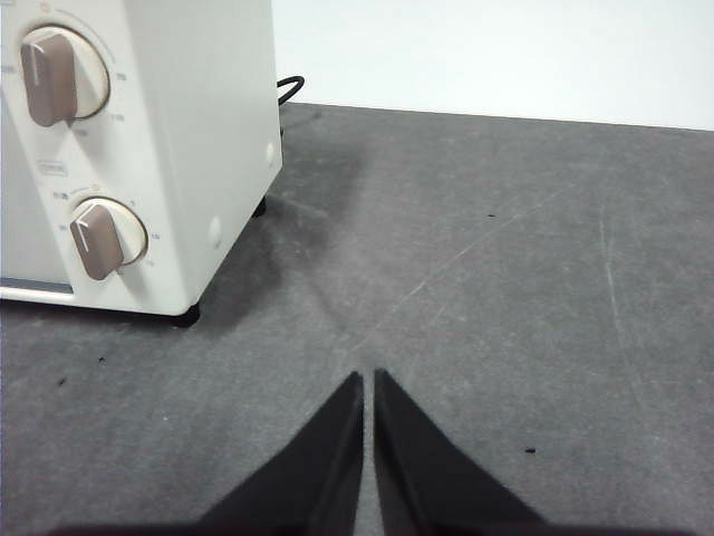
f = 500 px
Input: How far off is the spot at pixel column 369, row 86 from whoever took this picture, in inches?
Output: About 26.5 inches from the camera.
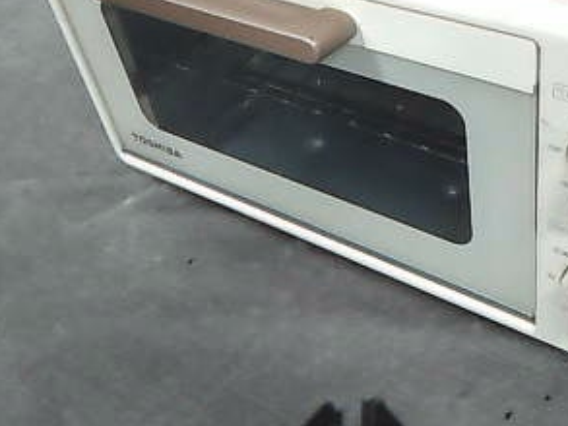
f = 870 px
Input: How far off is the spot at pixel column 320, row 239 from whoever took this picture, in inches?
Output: About 19.7 inches from the camera.
